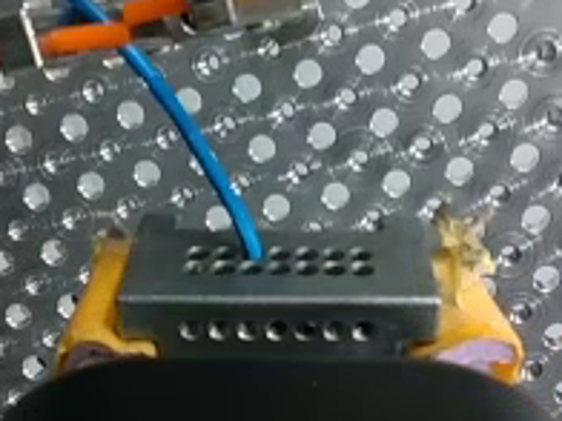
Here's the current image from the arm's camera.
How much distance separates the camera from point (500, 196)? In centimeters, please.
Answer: about 27.5 cm
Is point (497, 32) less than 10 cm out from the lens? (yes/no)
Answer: no
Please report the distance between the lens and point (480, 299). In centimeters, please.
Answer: about 12.3 cm
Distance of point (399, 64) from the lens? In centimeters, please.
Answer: about 26.9 cm
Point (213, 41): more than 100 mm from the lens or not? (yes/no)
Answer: yes
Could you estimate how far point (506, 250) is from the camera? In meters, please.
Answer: about 0.280 m
